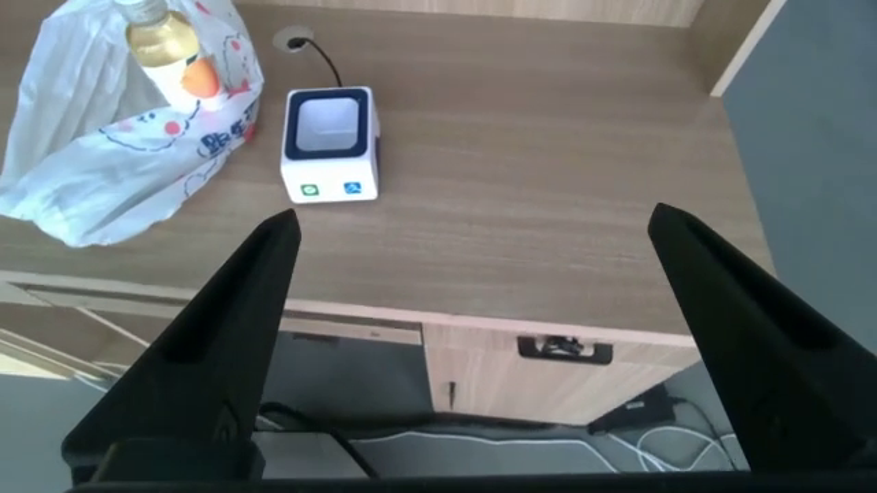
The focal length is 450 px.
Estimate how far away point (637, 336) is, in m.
0.437
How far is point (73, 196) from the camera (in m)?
0.431
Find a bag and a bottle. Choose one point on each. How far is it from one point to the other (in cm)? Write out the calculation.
Bag: at (111, 156), depth ≈ 45.8 cm
Bottle: at (174, 62), depth ≈ 43.8 cm
Difference across the image ≈ 11.8 cm
Depth difference = 45.8 − 43.8 = 2.0 cm
Distance = √(difference across the image² + depth difference²) = √(11.8² + 2.0²) = 12.0 cm
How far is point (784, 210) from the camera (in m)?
1.401
